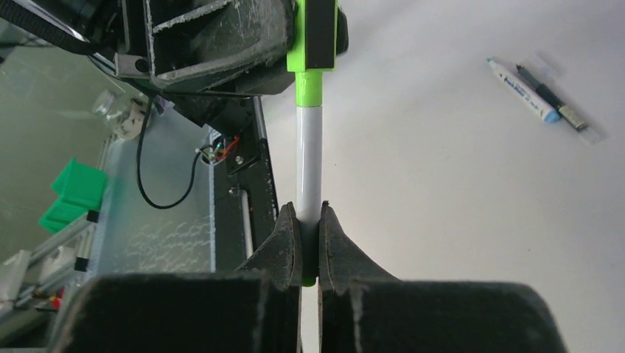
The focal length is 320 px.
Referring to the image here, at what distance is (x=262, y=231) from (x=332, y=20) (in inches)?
15.28

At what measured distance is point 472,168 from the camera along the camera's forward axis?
33.3 cm

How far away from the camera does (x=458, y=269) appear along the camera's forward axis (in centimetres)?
30.0

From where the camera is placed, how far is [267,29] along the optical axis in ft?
0.32

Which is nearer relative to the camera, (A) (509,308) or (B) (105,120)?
(A) (509,308)

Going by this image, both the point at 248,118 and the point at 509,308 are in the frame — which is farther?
the point at 248,118

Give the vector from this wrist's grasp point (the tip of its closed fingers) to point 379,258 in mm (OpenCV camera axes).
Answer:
(72, 72, 196)

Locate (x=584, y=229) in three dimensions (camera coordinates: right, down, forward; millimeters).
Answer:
(224, 44, 261)

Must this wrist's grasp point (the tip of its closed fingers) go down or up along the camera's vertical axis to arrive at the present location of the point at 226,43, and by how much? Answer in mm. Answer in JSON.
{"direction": "up", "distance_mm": 66}

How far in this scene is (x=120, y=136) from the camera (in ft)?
2.73

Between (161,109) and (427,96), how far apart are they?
679 millimetres

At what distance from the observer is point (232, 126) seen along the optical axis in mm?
553

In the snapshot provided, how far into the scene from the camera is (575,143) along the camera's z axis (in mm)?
291

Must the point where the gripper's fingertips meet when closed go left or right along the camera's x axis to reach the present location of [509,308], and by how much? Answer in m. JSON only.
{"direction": "right", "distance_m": 0.022}

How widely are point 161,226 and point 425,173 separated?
48.8 centimetres

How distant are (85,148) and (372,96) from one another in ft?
8.17

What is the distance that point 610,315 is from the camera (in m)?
0.23

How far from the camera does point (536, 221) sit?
11.08 inches

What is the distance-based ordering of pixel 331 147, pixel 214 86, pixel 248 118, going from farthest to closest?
pixel 248 118 → pixel 331 147 → pixel 214 86

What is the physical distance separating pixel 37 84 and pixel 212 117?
2.37m

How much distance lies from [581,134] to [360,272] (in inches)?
12.80

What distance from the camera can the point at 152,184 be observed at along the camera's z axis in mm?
683

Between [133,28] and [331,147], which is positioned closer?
[133,28]

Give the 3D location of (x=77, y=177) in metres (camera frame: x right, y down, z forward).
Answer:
(-0.578, 0.003, 0.763)

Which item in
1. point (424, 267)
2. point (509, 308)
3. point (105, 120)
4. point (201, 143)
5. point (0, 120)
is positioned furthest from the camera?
point (0, 120)

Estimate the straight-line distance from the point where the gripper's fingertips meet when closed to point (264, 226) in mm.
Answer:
320

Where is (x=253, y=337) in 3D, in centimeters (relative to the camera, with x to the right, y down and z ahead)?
(-0.6, 1.6, 3.1)
